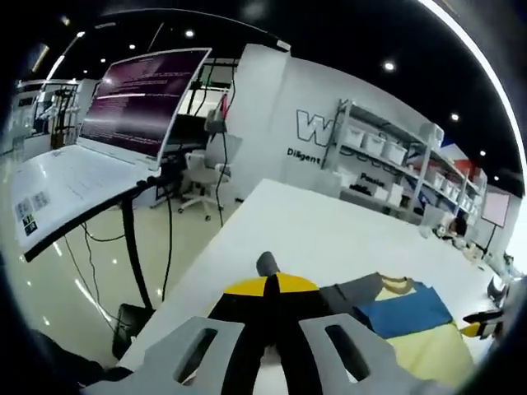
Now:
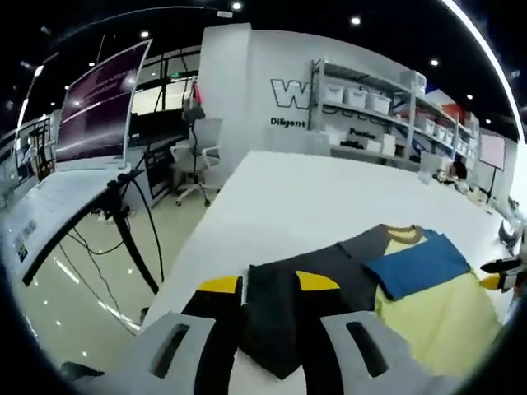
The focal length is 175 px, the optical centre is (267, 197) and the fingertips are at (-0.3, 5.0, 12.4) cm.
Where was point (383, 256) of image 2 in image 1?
[374, 301]
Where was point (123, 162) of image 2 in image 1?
[155, 165]
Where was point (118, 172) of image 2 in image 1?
[148, 173]
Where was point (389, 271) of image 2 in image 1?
[378, 315]
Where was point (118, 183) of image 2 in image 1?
[146, 184]
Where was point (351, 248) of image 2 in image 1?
[346, 290]
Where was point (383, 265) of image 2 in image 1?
[372, 309]
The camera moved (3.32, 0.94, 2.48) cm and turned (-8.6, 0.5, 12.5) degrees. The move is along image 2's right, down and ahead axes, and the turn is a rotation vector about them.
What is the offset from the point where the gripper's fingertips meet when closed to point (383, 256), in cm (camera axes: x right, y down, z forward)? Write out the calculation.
Same point in image 1: (374, 301)
Lens distortion: too large to triangulate
Depth by eye ≈ 24.9 cm
Right of the camera ≈ 20.6 cm
Down from the camera ≈ 10.5 cm
Offset = (right, down, depth) - fingertips = (20.6, 10.5, 24.9) - (-0.3, 5.0, 12.4) = (20.9, 5.5, 12.5) cm
Between the fingers? no
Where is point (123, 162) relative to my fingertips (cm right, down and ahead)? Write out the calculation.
Same point in image 1: (155, 165)
Lens distortion: too large to triangulate
Depth by eye ≈ 19.5 cm
Right of the camera ≈ -22.0 cm
Down from the camera ≈ -5.3 cm
Offset = (right, down, depth) - fingertips = (-22.0, -5.3, 19.5) - (-0.3, 5.0, 12.4) = (-21.7, -10.3, 7.1) cm
Between the fingers? no
